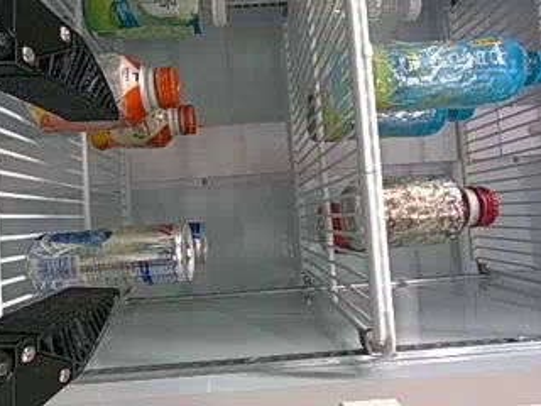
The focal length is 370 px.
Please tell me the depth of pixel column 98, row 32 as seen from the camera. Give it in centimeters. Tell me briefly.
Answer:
Estimated at 45.7 cm.
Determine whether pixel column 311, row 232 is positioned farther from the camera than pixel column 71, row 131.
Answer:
Yes
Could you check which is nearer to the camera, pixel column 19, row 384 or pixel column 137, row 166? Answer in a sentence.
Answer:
It looks like pixel column 19, row 384 is nearer.
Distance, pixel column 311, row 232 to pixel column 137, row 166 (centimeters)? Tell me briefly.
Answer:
About 30.2 cm apart.
